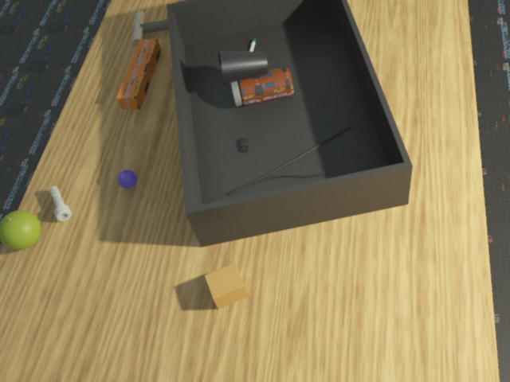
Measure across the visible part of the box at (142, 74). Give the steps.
Real span ≈ 5.9 cm
Edges: (127, 69), (151, 78)
Span in pixels = √((151 − 127)² + (78 − 69)²) = 26 px
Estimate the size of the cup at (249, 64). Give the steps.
Real span ≈ 10.0 cm
Edges: (219, 67), (266, 63)
Span in pixels = √((266 − 219)² + (67 − 63)²) = 47 px
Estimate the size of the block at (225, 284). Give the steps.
Real span ≈ 6.3 cm
Edges: (219, 269), (233, 302)
Span in pixels = √((233 − 219)² + (302 − 269)²) = 36 px
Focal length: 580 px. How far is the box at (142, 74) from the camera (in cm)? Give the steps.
Depth = focal length × real span / span in pixels = 580 × 5.9 / 26 = 131.6 cm
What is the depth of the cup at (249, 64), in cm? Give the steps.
Depth = focal length × real span / span in pixels = 580 × 10.0 / 47 = 123.4 cm
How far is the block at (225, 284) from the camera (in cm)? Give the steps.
Depth = focal length × real span / span in pixels = 580 × 6.3 / 36 = 101.5 cm
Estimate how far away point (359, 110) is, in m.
1.232
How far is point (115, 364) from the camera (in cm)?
99.0
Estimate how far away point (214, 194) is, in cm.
116.2
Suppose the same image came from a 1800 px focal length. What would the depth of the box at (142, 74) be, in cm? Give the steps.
Depth = focal length × real span / span in pixels = 1800 × 5.9 / 26 = 408.5 cm
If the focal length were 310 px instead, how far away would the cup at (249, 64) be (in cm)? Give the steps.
Depth = focal length × real span / span in pixels = 310 × 10.0 / 47 = 66.0 cm
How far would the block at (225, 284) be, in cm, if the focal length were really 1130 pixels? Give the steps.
Depth = focal length × real span / span in pixels = 1130 × 6.3 / 36 = 197.8 cm
